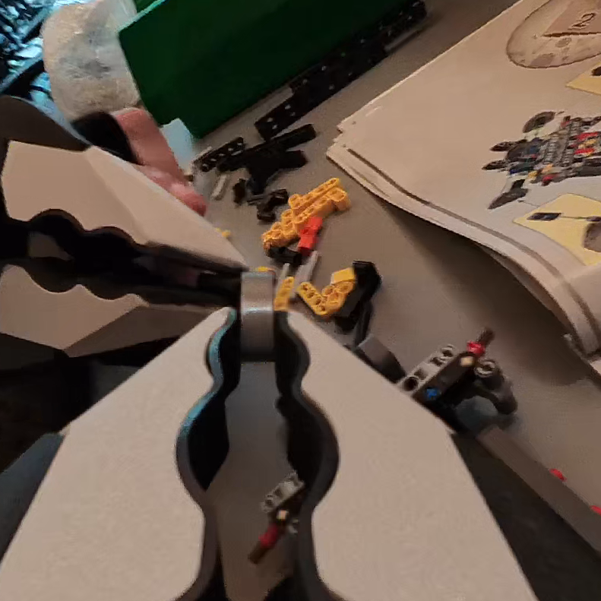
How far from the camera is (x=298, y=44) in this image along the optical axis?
50.6 cm

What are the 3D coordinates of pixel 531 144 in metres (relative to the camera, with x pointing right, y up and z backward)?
(0.106, 0.069, -0.306)

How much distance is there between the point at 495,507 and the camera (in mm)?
81

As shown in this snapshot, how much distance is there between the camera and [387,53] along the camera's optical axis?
46.8cm

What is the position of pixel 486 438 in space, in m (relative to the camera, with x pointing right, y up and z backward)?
(0.060, -0.047, -0.200)

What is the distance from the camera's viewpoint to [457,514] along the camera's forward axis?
8.0 cm

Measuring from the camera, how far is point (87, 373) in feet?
1.200

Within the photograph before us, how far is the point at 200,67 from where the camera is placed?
497mm

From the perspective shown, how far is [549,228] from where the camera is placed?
0.758 ft

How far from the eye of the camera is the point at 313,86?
1.510 feet

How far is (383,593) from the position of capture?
2.66 inches
